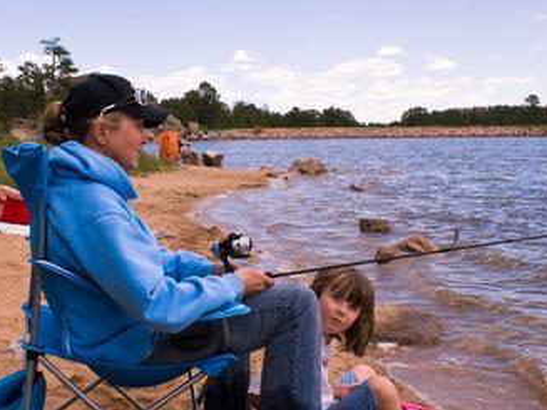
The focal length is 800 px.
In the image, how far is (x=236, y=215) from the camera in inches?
613

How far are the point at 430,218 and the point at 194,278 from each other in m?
13.7

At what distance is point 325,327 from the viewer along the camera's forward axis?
3.85 m

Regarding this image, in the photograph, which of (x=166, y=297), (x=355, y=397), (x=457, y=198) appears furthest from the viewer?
(x=457, y=198)

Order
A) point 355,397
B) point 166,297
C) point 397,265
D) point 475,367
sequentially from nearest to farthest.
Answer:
point 166,297 → point 355,397 → point 475,367 → point 397,265

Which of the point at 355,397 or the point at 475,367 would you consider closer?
the point at 355,397

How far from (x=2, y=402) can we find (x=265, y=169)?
28.9 metres

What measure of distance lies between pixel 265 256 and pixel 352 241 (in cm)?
227

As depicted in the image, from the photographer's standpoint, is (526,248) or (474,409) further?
(526,248)

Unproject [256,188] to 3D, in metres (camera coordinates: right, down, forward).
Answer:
(-0.51, -0.50, 23.68)

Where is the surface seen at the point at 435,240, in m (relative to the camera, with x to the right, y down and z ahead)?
(2.53, 0.54, 12.86)

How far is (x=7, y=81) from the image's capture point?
56.0 metres

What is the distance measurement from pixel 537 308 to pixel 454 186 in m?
17.2

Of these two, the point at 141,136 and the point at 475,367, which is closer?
the point at 141,136

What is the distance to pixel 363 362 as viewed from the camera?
580cm

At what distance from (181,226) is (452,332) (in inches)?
255

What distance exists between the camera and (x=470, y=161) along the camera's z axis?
42.8 meters

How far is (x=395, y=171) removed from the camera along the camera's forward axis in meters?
34.3

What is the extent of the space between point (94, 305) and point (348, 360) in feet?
10.9

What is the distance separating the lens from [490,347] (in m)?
6.35

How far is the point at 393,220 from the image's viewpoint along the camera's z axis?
1555 cm

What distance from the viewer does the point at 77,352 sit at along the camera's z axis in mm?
2823

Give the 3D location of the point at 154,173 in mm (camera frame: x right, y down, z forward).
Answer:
(-3831, -1022, 25547)
